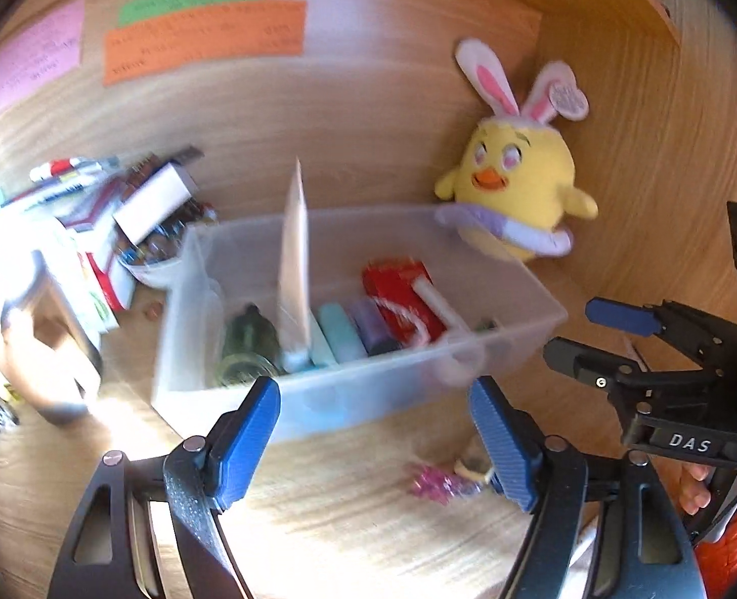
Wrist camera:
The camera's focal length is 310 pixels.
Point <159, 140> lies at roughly 23 centimeters from the camera.
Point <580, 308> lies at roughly 32 centimeters from the camera.
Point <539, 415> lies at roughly 21 centimeters from the camera.
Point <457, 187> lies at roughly 36 centimeters from the camera.
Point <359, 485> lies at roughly 17 centimeters from the camera.
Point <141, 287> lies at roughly 27 centimeters from the camera.
